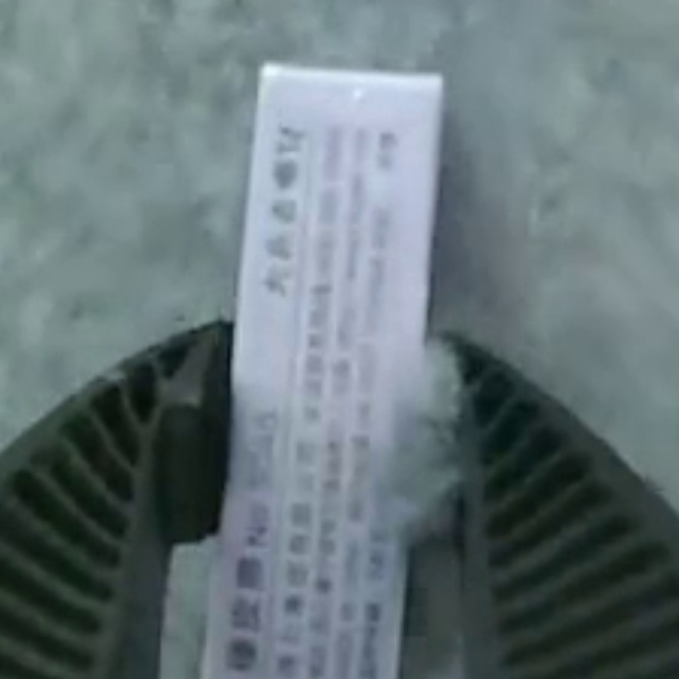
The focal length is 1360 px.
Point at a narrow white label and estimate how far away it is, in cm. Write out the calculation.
Position in the image: (322, 441)
Edge pixels: (233, 434), (414, 451)
Apparent size = √((414 - 233)² + (451 - 434)²) = 182 px
Real size ≈ 1.7 cm
Distance from the camera = focal length · real size / apparent size = 1360 · 1.7 / 182 = 12.7 cm
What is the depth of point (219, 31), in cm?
14.8
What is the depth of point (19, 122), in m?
0.152
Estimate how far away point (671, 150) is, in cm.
13.7
